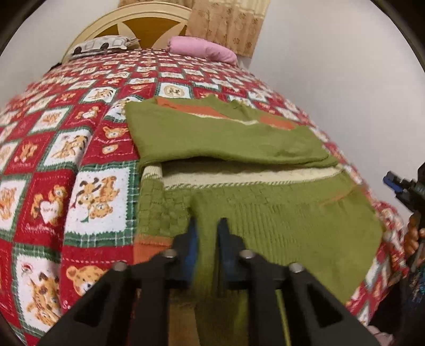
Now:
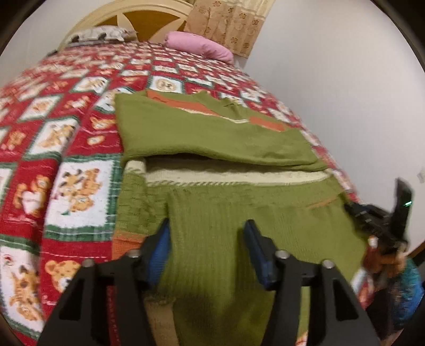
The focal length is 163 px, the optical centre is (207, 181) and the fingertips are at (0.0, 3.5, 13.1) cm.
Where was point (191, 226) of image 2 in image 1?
[211, 227]
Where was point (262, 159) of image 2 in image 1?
[275, 158]
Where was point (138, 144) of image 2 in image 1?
[153, 150]
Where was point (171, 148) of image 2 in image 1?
[186, 152]
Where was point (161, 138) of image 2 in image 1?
[175, 143]
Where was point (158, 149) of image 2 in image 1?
[173, 154]
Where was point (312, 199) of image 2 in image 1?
[326, 195]
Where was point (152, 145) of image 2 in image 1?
[167, 150]
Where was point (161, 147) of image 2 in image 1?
[176, 152]
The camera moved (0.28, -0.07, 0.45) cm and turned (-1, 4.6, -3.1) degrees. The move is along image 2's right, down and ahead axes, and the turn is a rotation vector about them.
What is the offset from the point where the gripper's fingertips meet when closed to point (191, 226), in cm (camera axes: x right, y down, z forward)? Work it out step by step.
Match in image 1: (211, 227)
Lens distortion: small
Without the rotation = (211, 227) rotated by (1, -4.6, 3.1) degrees = (196, 224)
Disparity in x = 196 − 191 = 5 px, too small to triangulate
Depth by eye ≈ 11.7 cm
Right of the camera = (x − centre x) × depth / focal length = (191 − 207) × 11.7 / 163 = -1.1 cm
Down from the camera = (y − centre y) × depth / focal length = (226 − 181) × 11.7 / 163 = 3.2 cm
From the fingertips = (right, down, depth) − fingertips = (-1.1, 3.2, 11.7) − (0.0, 3.5, 13.1) = (-1.1, -0.3, -1.4) cm
Would closing now pinch that exact spot? yes
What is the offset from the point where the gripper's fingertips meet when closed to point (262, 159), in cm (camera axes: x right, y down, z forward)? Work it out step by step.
Match in image 1: (275, 158)
Lens distortion: small
Without the rotation = (275, 158) rotated by (1, -4.6, 3.1) degrees = (261, 159)
Disparity in x = 261 − 262 = -1 px, too small to triangulate
Depth by eye ≈ 19.5 cm
Right of the camera ≈ 6.9 cm
Down from the camera ≈ -2.8 cm
From the fingertips = (right, down, depth) − fingertips = (6.9, -2.8, 19.5) − (0.0, 3.5, 13.1) = (6.9, -6.3, 6.4) cm
Would closing now pinch that exact spot? no
